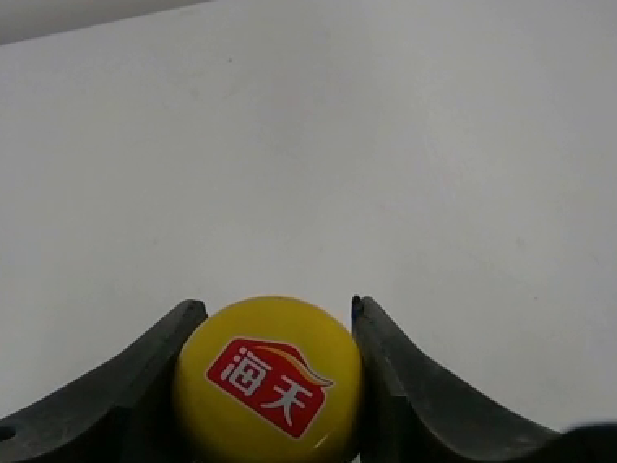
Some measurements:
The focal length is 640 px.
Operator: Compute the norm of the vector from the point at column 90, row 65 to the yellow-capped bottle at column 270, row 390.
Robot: 39.0 centimetres
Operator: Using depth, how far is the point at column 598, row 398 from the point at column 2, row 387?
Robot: 27.9 centimetres
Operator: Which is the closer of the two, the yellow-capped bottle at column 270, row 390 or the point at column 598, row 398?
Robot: the yellow-capped bottle at column 270, row 390
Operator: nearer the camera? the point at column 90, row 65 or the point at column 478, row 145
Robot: the point at column 478, row 145
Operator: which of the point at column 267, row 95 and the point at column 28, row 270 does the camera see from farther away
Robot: the point at column 267, row 95
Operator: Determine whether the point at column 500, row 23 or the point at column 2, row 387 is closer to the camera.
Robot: the point at column 2, row 387
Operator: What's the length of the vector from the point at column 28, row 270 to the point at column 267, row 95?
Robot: 17.5 centimetres
